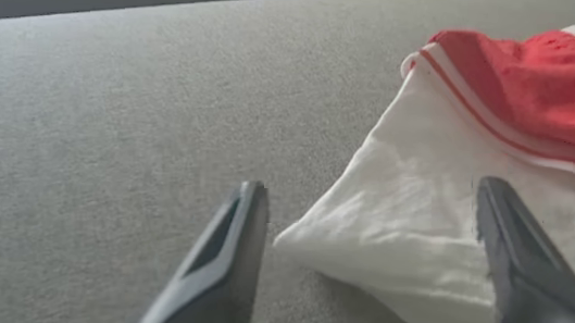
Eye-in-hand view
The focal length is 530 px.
distance from camera to the white sleeve at 435,246?
1: 15 millimeters 2: 145 millimeters 3: 32 millimeters 4: 69 millimeters
=> 2
The surface at 429,249 from the white sleeve at 435,246, distance in mm?
=> 2 millimeters.
Determine the distance from the surface at 127,179 to the surface at 22,112.
1: 39 millimeters 2: 61 millimeters 3: 94 millimeters 4: 144 millimeters
=> 2
